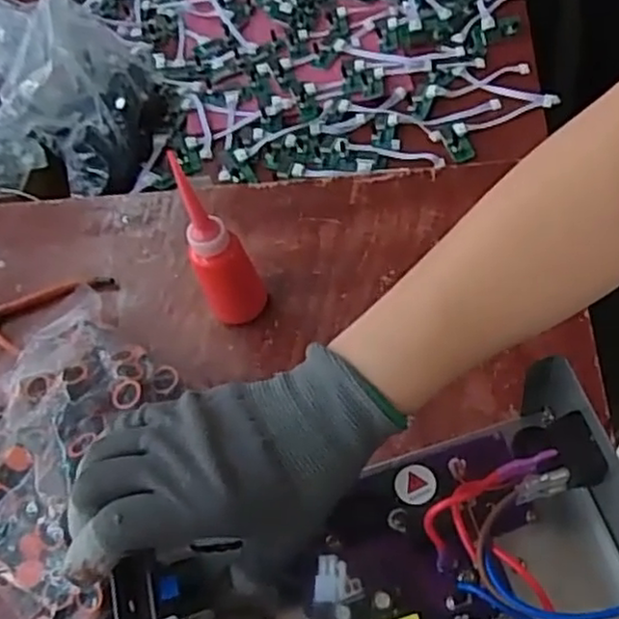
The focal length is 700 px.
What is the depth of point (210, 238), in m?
0.534
